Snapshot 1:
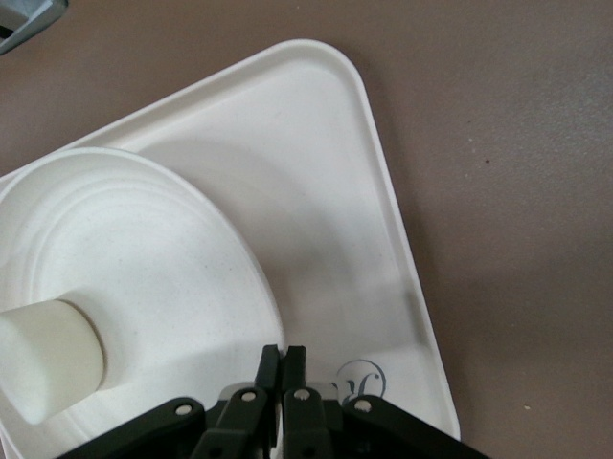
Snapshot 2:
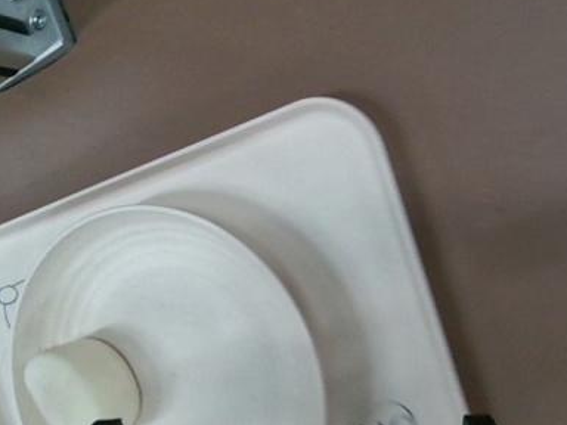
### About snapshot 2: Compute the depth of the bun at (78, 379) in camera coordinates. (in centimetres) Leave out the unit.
33.2

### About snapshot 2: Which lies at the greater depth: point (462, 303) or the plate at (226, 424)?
plate at (226, 424)

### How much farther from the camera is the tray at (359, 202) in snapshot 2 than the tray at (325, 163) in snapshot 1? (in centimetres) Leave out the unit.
9.9

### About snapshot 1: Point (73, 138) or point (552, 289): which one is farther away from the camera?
point (73, 138)

